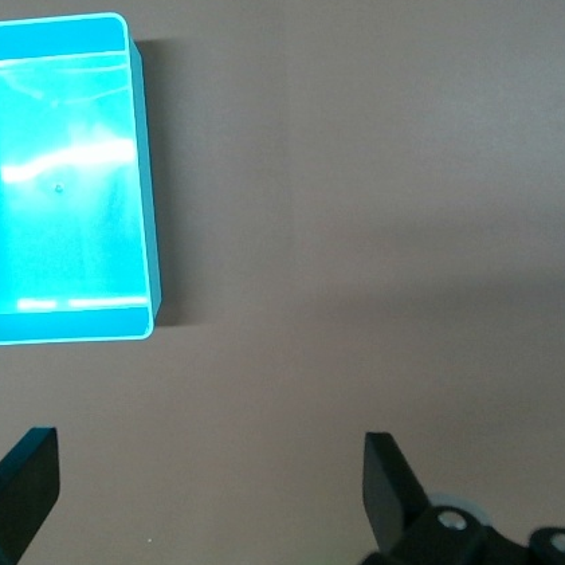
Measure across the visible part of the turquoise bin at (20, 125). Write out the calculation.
Actual span: about 32.4 cm
Edges: (9, 22), (36, 341)
Span in the image = sqrt((36 - 9)^2 + (341 - 22)^2) = 320 px
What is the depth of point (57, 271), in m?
0.633
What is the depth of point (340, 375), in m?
0.646
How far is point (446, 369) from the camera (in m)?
0.642
